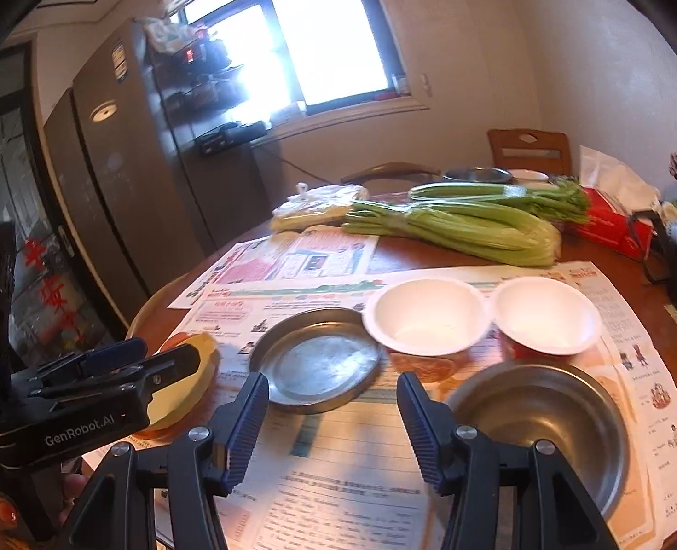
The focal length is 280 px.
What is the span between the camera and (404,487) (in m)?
0.15

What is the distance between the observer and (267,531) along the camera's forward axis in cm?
13.1

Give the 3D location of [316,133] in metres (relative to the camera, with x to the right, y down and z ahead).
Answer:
(-0.105, -0.718, 1.298)

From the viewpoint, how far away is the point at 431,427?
0.07 meters

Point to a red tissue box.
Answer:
[614, 222]

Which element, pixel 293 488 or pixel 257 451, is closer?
pixel 293 488

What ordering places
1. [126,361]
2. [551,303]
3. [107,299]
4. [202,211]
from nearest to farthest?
[126,361], [551,303], [202,211], [107,299]

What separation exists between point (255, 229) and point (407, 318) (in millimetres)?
590

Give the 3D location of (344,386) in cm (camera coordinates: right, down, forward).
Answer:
(0.5, 9.9, 23.8)

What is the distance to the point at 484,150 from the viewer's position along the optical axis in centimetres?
117.8

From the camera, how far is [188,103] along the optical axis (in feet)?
2.76

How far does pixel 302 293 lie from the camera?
0.40m

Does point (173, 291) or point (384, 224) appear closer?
point (384, 224)

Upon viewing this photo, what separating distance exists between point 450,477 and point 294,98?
160.0cm

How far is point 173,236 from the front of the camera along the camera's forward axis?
93.6 centimetres

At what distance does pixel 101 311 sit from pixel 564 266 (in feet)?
6.85

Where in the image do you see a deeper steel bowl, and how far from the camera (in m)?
[541,415], 0.150 m

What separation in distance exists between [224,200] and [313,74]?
84.1 cm

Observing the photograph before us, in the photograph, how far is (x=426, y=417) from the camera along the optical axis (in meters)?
0.08
